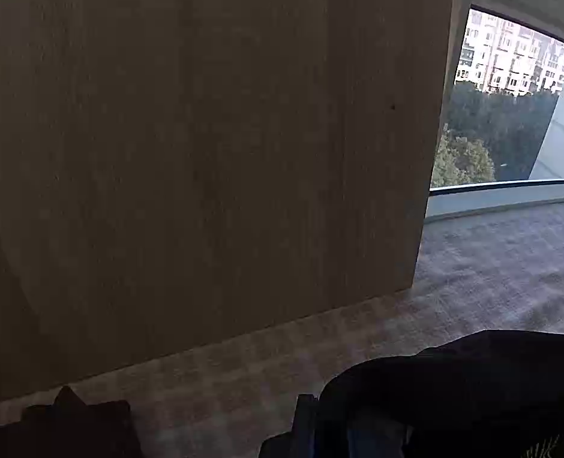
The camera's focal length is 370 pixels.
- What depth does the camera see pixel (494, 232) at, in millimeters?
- Its depth is about 428 mm.
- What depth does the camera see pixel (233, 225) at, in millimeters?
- Its depth is about 244 mm.
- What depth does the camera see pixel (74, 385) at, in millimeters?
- Its depth is about 267 mm.
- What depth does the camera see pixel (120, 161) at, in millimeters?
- Its depth is about 193 mm.
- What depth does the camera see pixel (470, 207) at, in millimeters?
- Its depth is about 449 mm.
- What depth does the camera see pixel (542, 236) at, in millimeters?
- Its depth is about 429 mm.
